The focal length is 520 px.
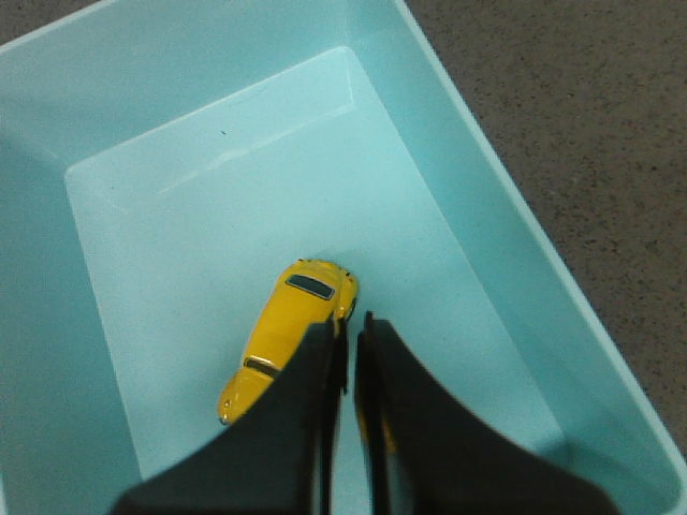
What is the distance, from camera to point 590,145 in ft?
1.080

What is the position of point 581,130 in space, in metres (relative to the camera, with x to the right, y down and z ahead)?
(0.149, -0.065, 0.333)

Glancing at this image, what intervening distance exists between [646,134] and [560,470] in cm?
32.0

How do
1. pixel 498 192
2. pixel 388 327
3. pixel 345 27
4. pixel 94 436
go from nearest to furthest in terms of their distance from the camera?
pixel 388 327 → pixel 498 192 → pixel 94 436 → pixel 345 27

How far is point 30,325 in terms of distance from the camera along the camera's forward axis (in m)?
0.264

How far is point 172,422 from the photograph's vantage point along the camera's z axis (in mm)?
303

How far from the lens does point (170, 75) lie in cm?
33.1

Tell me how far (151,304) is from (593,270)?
26.4cm

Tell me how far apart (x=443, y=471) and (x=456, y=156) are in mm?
210

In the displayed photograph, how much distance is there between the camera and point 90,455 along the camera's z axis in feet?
0.859

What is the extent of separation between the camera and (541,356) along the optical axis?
0.259m

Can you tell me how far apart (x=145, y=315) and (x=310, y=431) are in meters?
0.279

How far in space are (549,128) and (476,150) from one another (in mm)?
130

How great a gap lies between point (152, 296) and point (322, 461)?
27.9cm

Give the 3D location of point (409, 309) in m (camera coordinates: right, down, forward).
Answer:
(0.038, 0.044, 0.307)

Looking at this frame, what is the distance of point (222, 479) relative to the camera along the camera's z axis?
0.200ft

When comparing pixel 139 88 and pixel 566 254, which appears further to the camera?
pixel 139 88

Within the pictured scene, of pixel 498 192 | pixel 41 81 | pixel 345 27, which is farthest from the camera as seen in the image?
pixel 345 27

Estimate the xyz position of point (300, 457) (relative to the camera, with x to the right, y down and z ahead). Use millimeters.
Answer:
(-6, 28, 66)

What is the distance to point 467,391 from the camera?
0.287 meters

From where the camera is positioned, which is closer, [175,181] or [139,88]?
[139,88]

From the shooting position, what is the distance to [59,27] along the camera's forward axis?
274 millimetres

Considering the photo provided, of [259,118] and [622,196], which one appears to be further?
[259,118]
